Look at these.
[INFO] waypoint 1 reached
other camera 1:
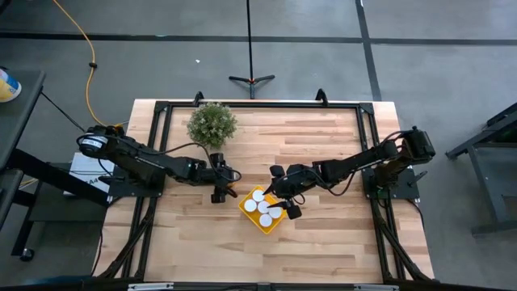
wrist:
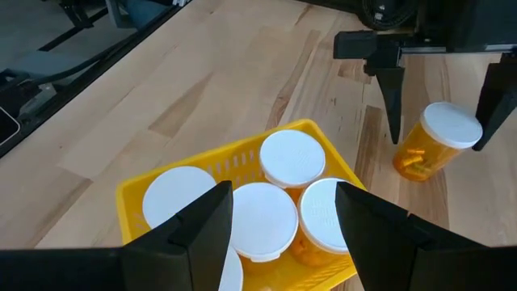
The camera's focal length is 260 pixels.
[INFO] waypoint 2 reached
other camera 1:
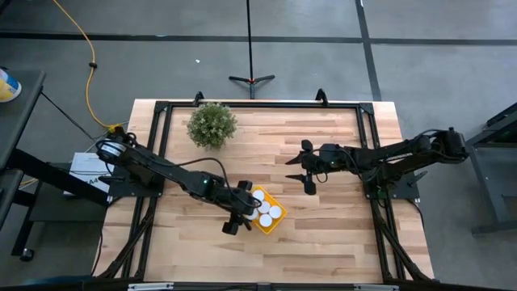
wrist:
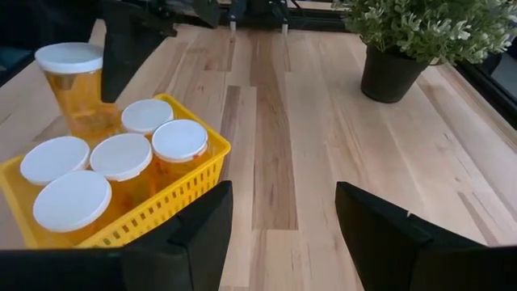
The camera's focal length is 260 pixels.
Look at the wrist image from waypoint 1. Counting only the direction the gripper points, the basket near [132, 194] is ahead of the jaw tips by 2.1 inches.
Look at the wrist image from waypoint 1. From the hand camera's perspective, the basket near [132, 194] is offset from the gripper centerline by 1.3 inches down.
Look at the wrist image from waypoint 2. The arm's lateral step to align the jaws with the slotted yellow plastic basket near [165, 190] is 3.4 inches to the left.
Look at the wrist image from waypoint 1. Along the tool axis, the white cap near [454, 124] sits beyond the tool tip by 4.2 inches.
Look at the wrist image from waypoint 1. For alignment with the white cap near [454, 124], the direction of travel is right.
